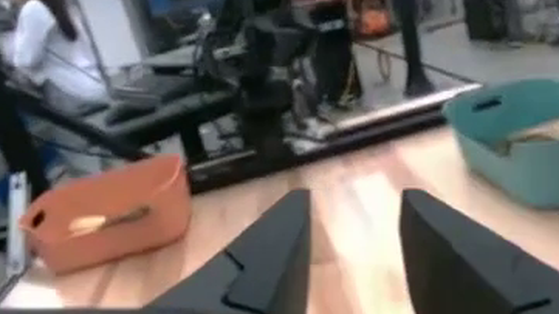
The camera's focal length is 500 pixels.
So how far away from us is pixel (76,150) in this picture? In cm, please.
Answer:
about 80.9 cm
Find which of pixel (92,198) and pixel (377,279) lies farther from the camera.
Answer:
pixel (92,198)
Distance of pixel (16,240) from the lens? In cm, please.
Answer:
about 70.0 cm
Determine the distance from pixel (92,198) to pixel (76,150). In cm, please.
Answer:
about 9.8 cm
